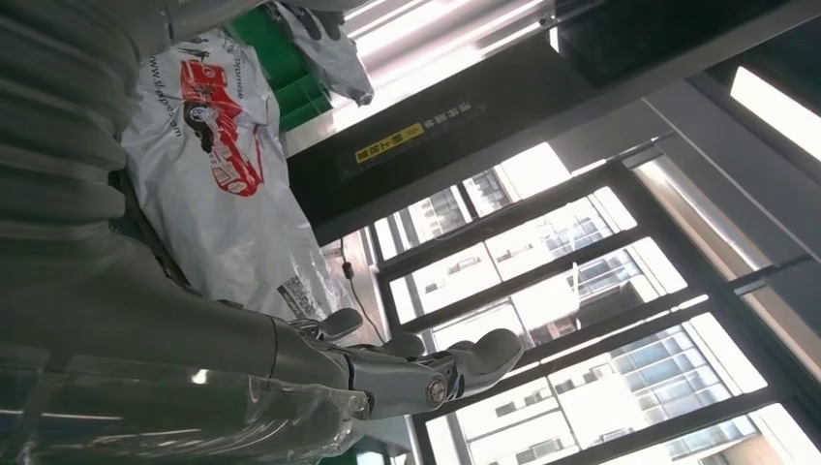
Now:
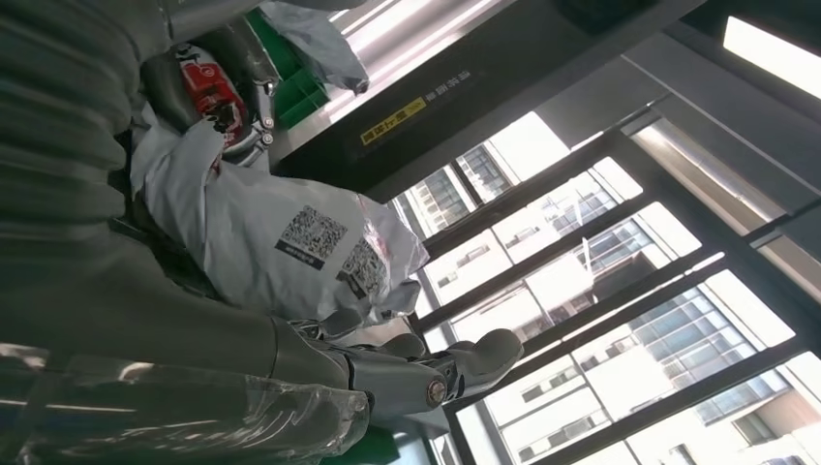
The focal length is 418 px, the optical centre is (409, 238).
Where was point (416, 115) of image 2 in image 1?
[413, 140]
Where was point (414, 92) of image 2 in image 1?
[413, 117]
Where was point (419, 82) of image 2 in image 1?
[419, 107]
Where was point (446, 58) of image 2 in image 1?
[450, 87]
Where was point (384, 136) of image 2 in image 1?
[379, 156]
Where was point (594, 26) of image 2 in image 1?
[597, 77]
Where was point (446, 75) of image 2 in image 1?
[447, 104]
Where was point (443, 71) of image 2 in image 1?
[445, 99]
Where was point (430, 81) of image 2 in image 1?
[430, 109]
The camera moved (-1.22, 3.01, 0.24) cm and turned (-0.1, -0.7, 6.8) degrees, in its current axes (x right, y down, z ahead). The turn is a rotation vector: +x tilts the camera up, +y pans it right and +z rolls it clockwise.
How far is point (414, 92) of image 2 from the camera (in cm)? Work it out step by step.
Match in image 1: (413, 117)
Lens distortion: small
With the camera's turn undone = (413, 117) rotated by (0.1, 0.7, -6.8) degrees = (404, 116)
Disparity in y = 116 - 92 = 24 px
Pixels from centre = 116 - 238 = -122 px
Depth = (focal length * move down - pixels from centre * move ahead) / disparity = (418 * 3.01 - (-122) * 0.24) / 24 = (1258.18 - (-29.28)) / 24 = 1287.46 / 24 = 53.6 cm
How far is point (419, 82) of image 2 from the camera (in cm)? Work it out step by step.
Match in image 1: (419, 107)
Lens distortion: small
With the camera's turn undone = (419, 107) rotated by (0.1, 0.7, -6.8) degrees = (408, 106)
Disparity in y = 106 - 82 = 24 px
Pixels from centre = 106 - 238 = -132 px
Depth = (focal length * move down - pixels from centre * move ahead) / disparity = (418 * 3.01 - (-132) * 0.24) / 24 = (1258.18 - (-31.68)) / 24 = 1289.86 / 24 = 53.7 cm
